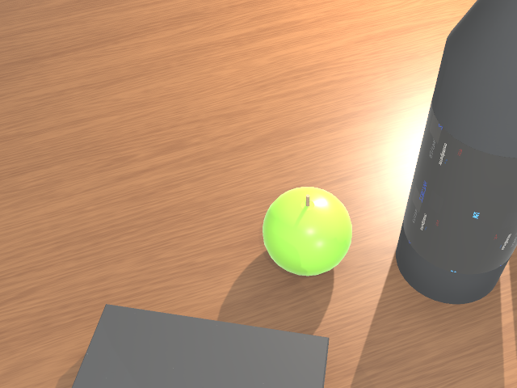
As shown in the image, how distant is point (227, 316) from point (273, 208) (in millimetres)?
85

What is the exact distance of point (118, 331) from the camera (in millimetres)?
363

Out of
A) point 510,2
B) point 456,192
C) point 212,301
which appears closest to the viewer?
point 510,2

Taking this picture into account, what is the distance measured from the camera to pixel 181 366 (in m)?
0.345

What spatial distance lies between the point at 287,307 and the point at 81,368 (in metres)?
0.145

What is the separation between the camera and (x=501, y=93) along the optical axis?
258 mm

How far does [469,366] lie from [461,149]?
0.158 m

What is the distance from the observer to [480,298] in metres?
0.396

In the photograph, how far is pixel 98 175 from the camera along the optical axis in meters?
0.496

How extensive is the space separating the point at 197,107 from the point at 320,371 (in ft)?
0.992

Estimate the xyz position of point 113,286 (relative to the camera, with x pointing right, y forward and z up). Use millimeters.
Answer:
(-110, 420, -70)

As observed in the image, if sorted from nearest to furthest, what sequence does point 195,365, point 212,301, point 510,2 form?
point 510,2
point 195,365
point 212,301

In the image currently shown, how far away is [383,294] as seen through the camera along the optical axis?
404 mm

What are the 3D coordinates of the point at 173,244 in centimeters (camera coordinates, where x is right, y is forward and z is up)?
(-6.8, 44.3, -4.0)

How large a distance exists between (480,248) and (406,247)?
0.058 meters

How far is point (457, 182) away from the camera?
1.016 feet

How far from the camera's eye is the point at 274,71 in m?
0.580

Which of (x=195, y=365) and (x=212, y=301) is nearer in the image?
(x=195, y=365)

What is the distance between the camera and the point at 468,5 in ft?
2.102

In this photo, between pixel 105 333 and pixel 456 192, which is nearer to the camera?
pixel 456 192

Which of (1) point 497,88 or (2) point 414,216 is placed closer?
(1) point 497,88

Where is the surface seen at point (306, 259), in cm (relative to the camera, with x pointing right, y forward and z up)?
(3.3, 38.0, -4.5)

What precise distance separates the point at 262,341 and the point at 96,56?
0.401 metres
